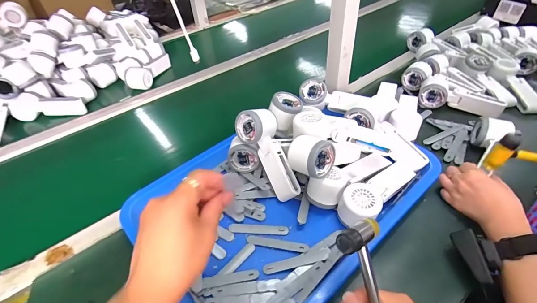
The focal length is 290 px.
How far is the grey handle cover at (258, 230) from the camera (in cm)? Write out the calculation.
Edge pixels: (228, 227), (289, 231)
Real size ~ 9.5 cm
Apparent size = sqrt((289 - 228)**2 + (231 - 227)**2) = 61 px
Distance = focal length * real size / apparent size = 290 * 9.5 / 61 = 45.2 cm
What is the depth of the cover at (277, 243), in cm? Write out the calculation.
Edge pixels: (246, 238), (309, 249)
Real size ~ 9.5 cm
Apparent size = sqrt((309 - 246)**2 + (249 - 238)**2) = 64 px
Distance = focal length * real size / apparent size = 290 * 9.5 / 64 = 43.0 cm
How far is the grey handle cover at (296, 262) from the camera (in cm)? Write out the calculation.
Edge pixels: (263, 269), (330, 252)
Real size ~ 9.8 cm
Apparent size = sqrt((330 - 263)**2 + (269 - 252)**2) = 69 px
Distance = focal length * real size / apparent size = 290 * 9.8 / 69 = 41.2 cm
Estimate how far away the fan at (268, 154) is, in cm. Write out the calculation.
Edge pixels: (250, 109), (283, 201)
Real size ~ 16.7 cm
Apparent size = sqrt((283 - 250)**2 + (201 - 109)**2) = 98 px
Distance = focal length * real size / apparent size = 290 * 16.7 / 98 = 49.4 cm
